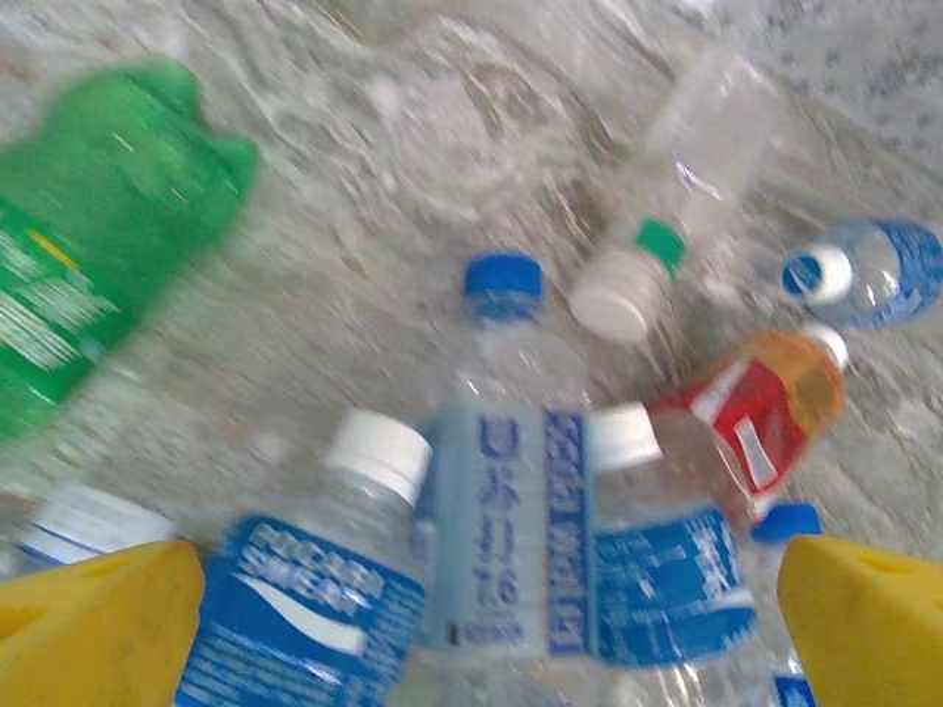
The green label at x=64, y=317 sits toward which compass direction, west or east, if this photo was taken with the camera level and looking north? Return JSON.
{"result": "west"}
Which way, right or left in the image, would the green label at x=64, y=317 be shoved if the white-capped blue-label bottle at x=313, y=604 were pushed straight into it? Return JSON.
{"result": "left"}
